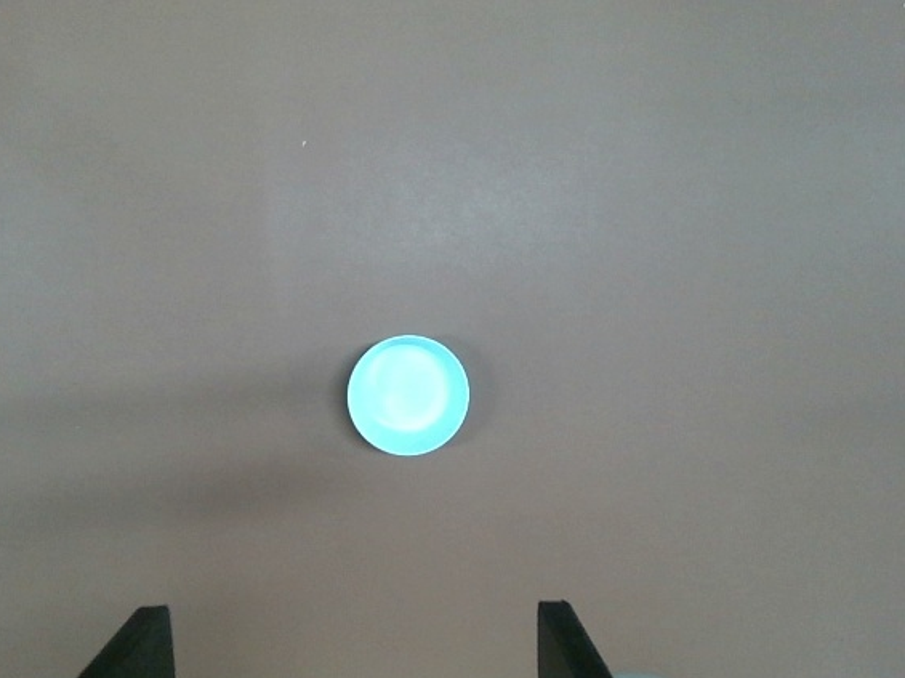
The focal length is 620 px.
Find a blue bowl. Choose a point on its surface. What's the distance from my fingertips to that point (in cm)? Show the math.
Where the fingertips would meet: at (355, 613), depth ~ 16.4 cm
Blue bowl: at (406, 395), depth ~ 64.7 cm
Forward = object depth - fingertip depth = 64.7 - 16.4 = 48.3 cm
Right of the fingertips ~ 2.1 cm
Down from the fingertips ~ -5.2 cm
Distance = sqrt(forward**2 + right**2 + down**2) = sqrt(48.3**2 + 2.1**2 + (-5.2)**2) = 48.6 cm
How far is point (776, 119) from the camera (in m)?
0.624
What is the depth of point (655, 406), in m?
0.666
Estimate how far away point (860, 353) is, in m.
0.668
